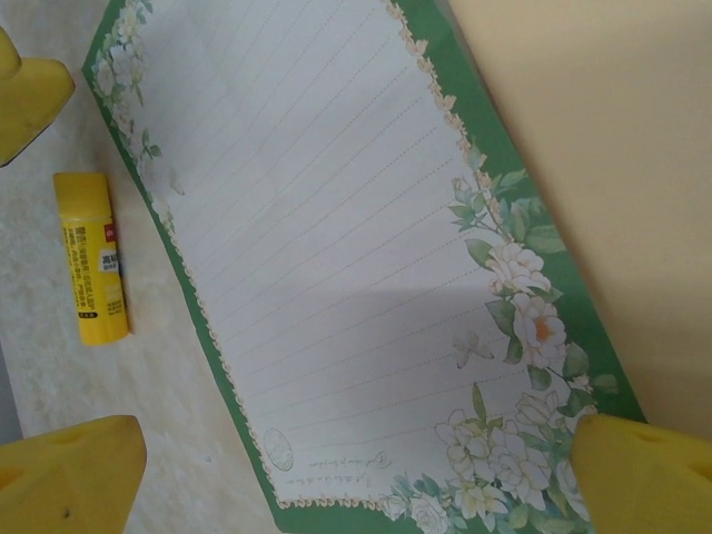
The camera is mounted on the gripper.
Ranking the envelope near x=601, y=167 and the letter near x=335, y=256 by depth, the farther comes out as the letter.
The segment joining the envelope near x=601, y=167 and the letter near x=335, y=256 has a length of 82 mm.
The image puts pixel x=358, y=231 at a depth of 139 mm.
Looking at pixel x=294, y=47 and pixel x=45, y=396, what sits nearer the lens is pixel x=294, y=47.
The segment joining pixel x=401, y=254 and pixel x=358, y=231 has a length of 17 mm.
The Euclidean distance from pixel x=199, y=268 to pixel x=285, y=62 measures 101 mm.
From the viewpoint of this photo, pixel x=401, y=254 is 130 mm away.
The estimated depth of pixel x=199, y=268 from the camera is 202 mm.
